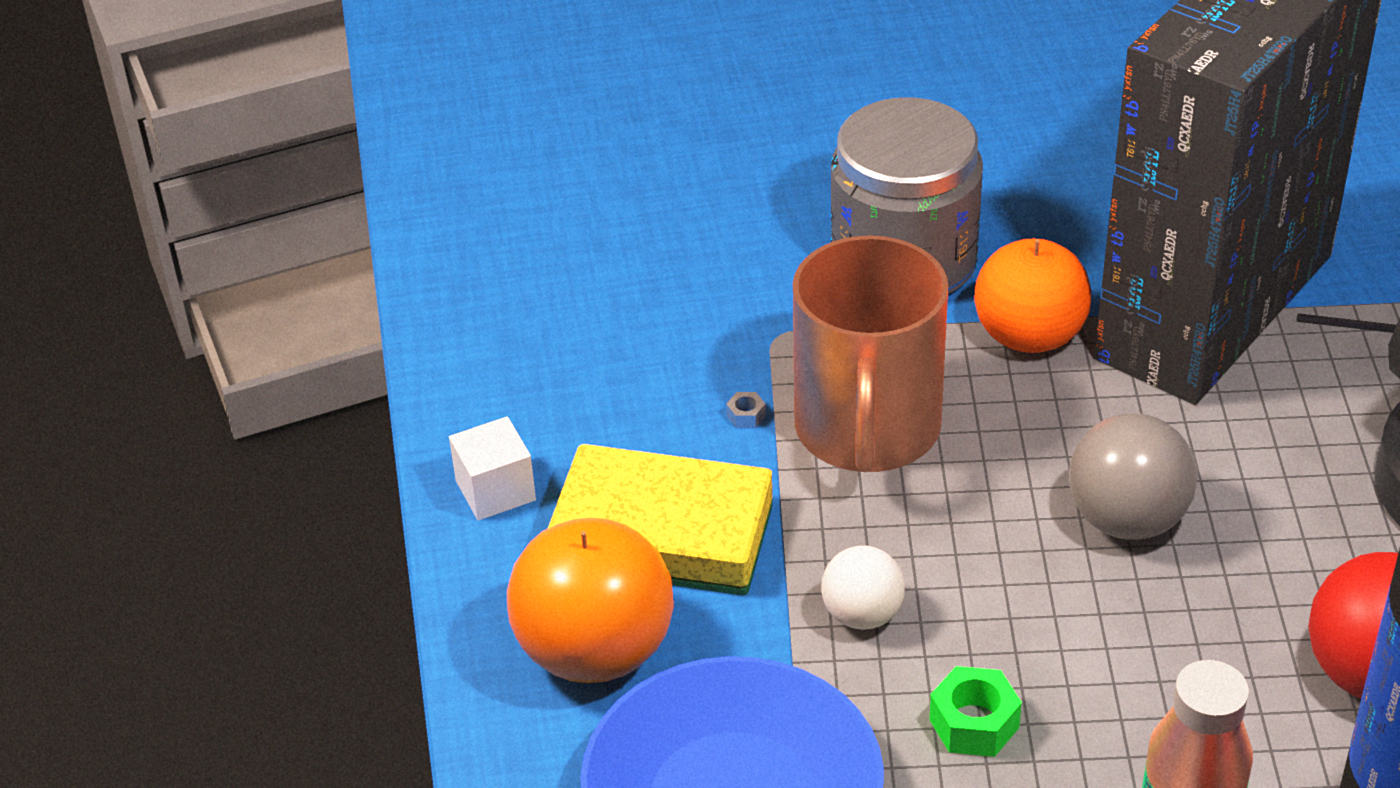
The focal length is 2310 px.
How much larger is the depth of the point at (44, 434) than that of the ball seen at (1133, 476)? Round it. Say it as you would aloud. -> one hundred thirty-eight centimetres
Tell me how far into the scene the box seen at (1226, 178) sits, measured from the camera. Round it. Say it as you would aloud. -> one hundred nineteen centimetres
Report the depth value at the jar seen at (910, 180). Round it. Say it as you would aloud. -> one hundred thirty-one centimetres
